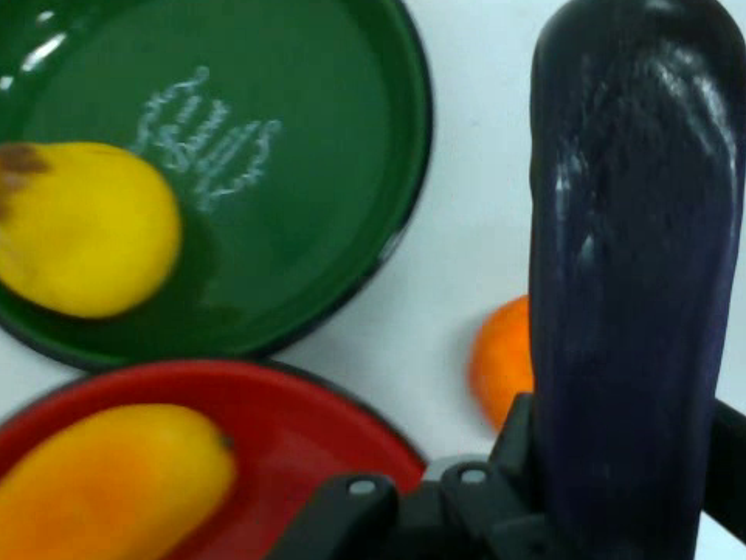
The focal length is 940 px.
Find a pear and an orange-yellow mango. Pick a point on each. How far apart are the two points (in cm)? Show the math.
Pear: at (70, 228), depth ≈ 32.7 cm
Orange-yellow mango: at (78, 520), depth ≈ 34.9 cm
Gap across the image ≈ 10.6 cm
Depth gap = 34.9 − 32.7 = 2.2 cm
Distance = √(gap across the image² + depth gap²) = √(10.6² + 2.2²) = 10.8 cm
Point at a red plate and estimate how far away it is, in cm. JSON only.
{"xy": [295, 419], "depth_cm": 37.3}
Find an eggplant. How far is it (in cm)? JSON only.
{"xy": [632, 248], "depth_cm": 14.1}
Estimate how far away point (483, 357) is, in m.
0.352
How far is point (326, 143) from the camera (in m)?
0.388
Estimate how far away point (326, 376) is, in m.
0.385
